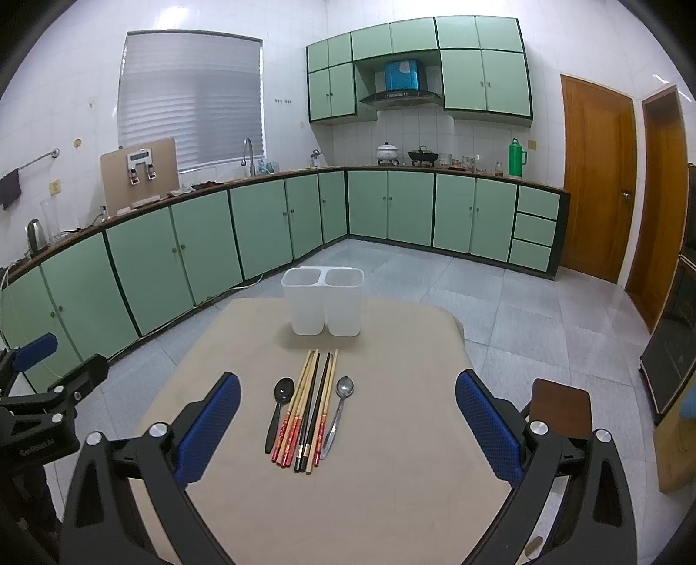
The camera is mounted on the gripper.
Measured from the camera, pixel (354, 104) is 2210 mm away.
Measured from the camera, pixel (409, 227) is 2429 mm away.
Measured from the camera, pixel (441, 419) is 345 mm away.
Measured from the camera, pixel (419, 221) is 2343 mm away.
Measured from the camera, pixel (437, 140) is 2321 mm away.
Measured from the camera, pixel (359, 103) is 2231 mm away.
